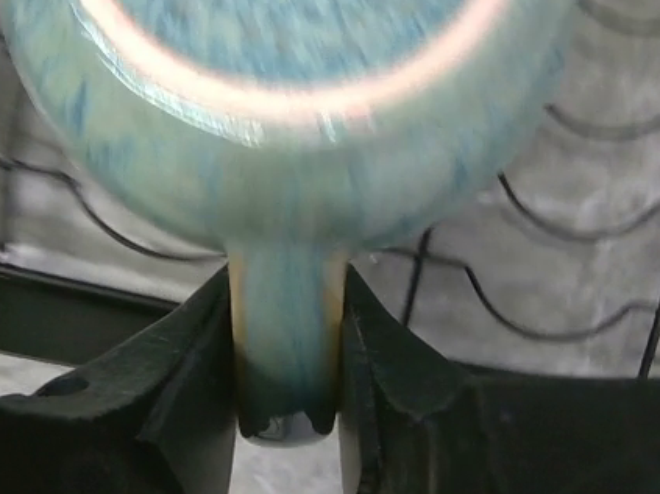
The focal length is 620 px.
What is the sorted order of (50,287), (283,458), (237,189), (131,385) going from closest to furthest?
(131,385) < (237,189) < (50,287) < (283,458)

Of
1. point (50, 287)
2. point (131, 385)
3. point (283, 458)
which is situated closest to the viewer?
point (131, 385)

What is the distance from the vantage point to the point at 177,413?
0.077m

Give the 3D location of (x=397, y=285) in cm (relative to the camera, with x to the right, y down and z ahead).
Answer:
(2.3, 1.3, 21.2)

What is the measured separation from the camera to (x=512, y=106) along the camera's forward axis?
103 mm

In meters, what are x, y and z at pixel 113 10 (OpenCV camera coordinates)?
(-0.034, -0.038, 0.093)

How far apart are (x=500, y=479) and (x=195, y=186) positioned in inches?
2.94

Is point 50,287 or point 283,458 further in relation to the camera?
point 283,458

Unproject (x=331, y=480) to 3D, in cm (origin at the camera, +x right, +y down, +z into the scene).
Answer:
(0.0, 8.7, 23.4)

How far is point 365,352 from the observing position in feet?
0.296

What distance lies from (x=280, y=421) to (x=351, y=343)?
0.029 m

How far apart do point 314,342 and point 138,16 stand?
0.205 ft

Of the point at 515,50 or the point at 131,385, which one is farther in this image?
the point at 515,50

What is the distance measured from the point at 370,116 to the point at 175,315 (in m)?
0.048

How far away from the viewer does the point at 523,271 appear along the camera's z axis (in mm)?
217

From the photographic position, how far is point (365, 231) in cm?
10.4

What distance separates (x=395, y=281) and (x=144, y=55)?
0.446ft

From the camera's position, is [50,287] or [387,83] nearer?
[387,83]

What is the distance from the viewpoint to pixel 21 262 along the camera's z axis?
0.200 metres

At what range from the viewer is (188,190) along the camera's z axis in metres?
0.098

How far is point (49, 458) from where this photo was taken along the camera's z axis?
0.156 ft

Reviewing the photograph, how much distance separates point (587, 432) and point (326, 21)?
0.255 ft

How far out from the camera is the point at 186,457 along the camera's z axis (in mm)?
83
